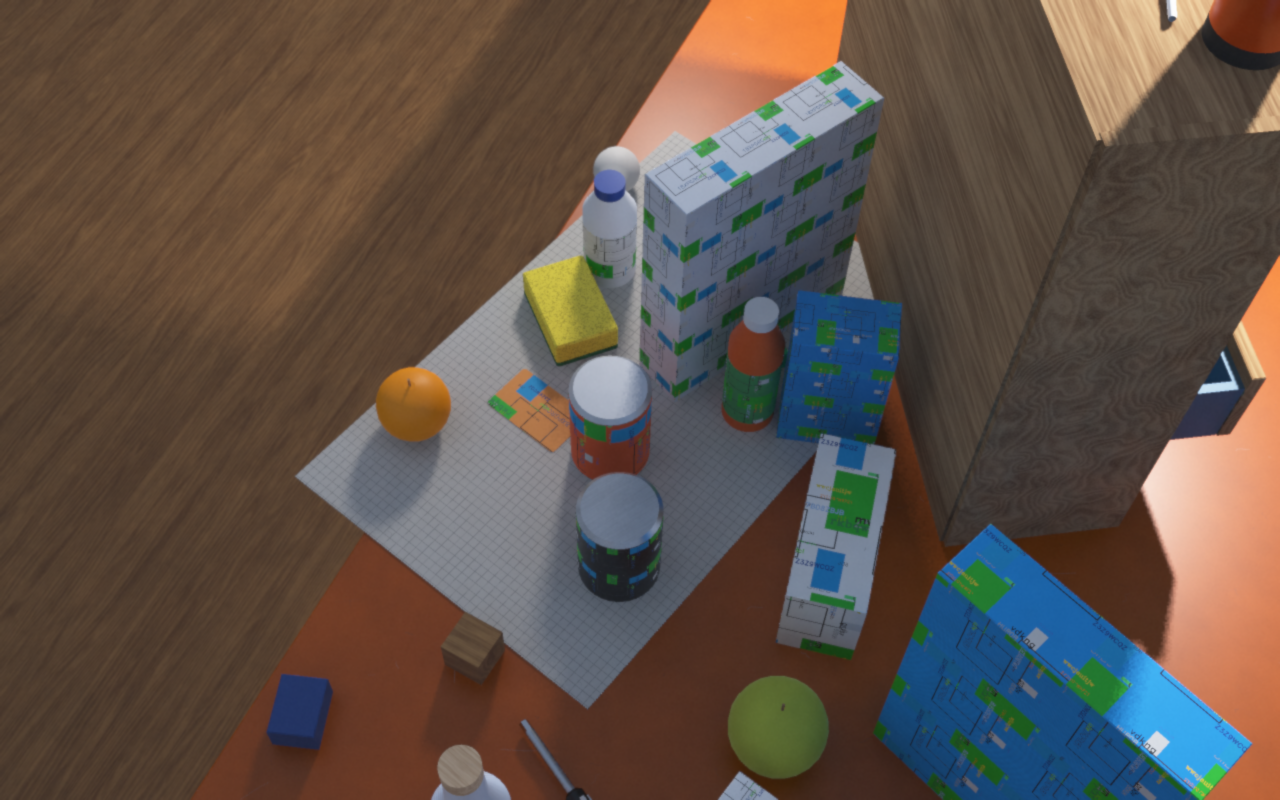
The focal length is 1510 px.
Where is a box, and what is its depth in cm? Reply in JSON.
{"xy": [837, 547], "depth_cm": 126.4}
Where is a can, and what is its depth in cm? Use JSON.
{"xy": [619, 536], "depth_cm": 125.0}
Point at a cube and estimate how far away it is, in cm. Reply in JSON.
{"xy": [473, 648], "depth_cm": 127.2}
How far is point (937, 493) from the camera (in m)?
1.369
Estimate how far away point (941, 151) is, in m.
1.250
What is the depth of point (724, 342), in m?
1.431
